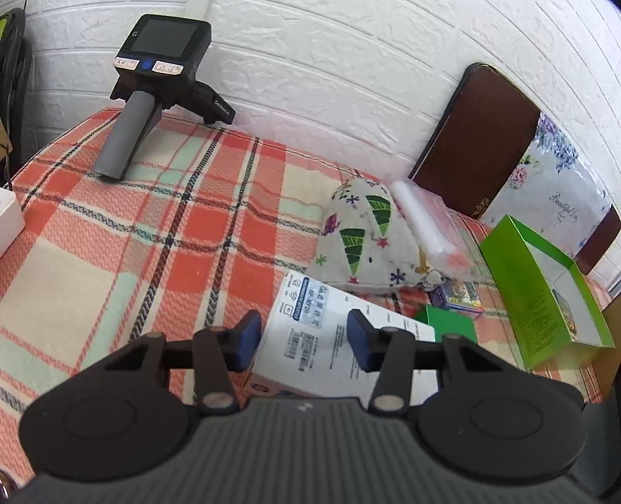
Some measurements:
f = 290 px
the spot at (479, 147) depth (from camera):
38 centimetres
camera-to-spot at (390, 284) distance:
21 centimetres
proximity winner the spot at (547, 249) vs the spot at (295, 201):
The spot at (295, 201)
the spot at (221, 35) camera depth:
29 centimetres
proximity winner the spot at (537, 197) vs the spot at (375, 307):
The spot at (375, 307)
